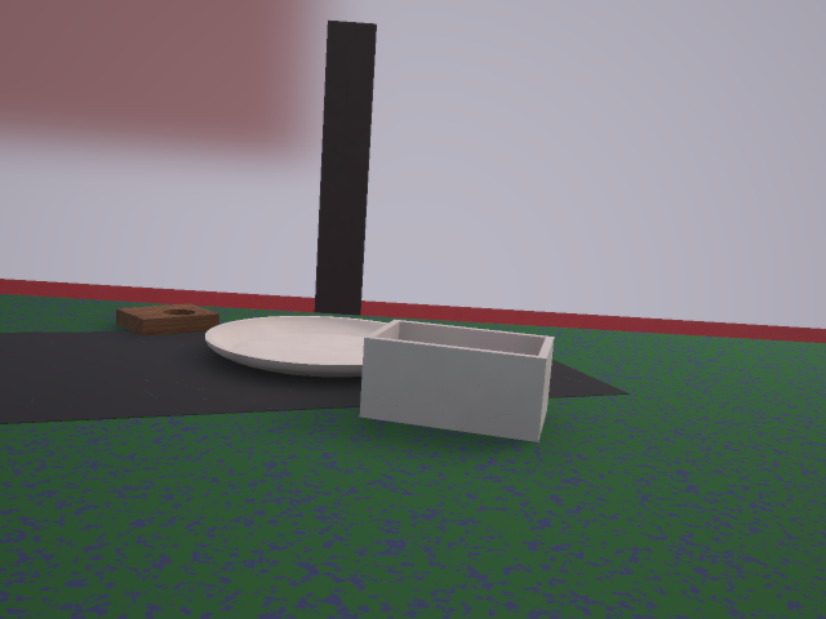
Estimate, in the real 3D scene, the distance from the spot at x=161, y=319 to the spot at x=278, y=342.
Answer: roughly 11.5 cm
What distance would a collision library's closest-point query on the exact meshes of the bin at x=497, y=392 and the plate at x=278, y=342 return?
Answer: roughly 1.0 cm
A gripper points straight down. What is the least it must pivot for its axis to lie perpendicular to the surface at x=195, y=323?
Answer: roughly 89°
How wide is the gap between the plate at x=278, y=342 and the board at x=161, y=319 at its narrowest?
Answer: roughly 4.4 cm
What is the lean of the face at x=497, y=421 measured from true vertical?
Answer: roughly 0°
